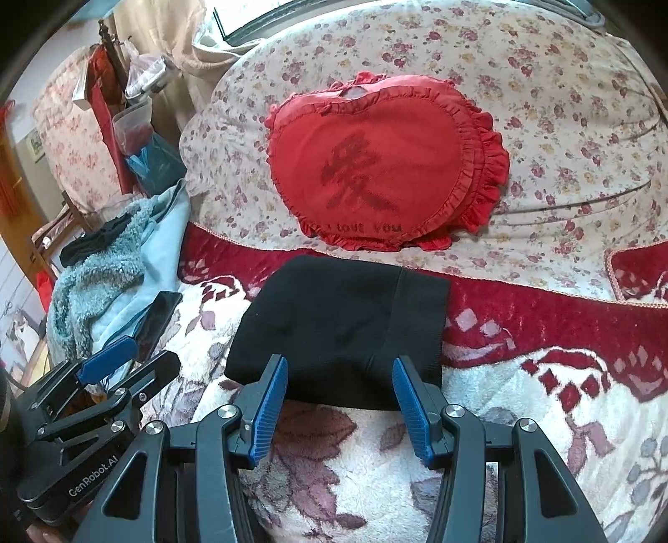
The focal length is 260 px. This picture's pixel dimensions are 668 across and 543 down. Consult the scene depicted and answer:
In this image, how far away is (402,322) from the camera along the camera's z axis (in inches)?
8.49

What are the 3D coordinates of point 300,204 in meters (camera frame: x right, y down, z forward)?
(-0.066, -0.168, 0.445)

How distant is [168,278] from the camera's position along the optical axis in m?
0.462

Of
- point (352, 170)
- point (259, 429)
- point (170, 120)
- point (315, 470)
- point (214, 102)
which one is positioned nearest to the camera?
point (259, 429)

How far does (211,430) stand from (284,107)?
502 millimetres

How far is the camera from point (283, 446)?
8.43 inches

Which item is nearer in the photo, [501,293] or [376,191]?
[501,293]

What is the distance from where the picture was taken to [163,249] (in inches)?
18.46

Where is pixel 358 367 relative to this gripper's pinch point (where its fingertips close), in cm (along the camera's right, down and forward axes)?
(1.6, 1.9, 6.7)

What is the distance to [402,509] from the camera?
152mm

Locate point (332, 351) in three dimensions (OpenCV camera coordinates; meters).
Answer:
(-0.004, 0.046, 0.214)

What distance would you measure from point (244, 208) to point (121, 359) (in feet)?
1.844

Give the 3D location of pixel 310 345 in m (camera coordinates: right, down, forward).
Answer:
(-0.023, 0.043, 0.225)

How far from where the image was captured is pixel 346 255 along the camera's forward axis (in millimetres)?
442

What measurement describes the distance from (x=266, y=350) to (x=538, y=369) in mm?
266

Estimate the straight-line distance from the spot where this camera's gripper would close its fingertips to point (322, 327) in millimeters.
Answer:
108

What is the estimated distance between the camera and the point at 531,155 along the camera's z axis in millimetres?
305

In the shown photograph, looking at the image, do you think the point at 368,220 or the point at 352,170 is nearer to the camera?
the point at 352,170

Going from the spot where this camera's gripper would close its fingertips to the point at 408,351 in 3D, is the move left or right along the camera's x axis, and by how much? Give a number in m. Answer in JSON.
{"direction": "right", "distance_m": 0.056}

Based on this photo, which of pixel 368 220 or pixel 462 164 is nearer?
pixel 462 164

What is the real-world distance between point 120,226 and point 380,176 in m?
0.547

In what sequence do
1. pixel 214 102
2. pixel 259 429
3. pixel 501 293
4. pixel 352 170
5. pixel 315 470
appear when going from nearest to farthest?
pixel 259 429 < pixel 315 470 < pixel 501 293 < pixel 352 170 < pixel 214 102

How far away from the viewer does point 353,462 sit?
0.191 m

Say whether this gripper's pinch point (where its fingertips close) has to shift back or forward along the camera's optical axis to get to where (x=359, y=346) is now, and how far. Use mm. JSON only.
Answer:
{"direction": "forward", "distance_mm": 82}

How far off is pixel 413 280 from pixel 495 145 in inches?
11.07

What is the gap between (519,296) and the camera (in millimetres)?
254

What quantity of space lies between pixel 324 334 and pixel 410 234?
25.4 centimetres
